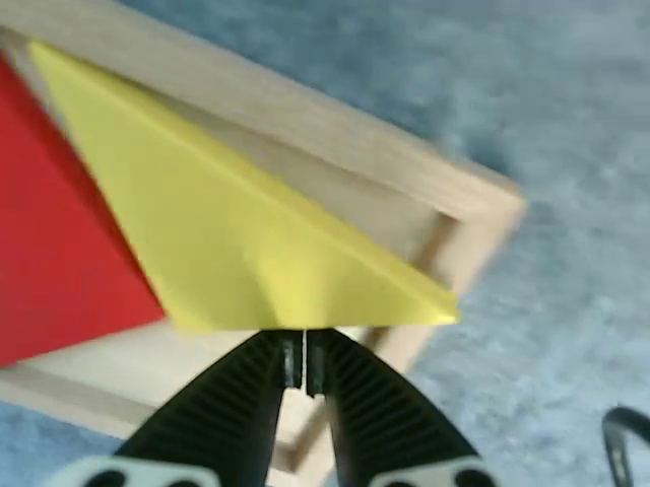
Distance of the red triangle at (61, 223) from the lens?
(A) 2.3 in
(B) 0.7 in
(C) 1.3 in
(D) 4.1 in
D
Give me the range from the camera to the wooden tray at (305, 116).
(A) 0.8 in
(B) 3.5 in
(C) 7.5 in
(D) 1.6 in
B
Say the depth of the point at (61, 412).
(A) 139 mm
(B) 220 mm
A
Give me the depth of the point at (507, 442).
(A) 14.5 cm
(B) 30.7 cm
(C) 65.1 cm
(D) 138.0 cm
A
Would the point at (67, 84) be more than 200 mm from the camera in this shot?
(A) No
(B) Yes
A
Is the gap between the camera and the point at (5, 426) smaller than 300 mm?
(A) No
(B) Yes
B
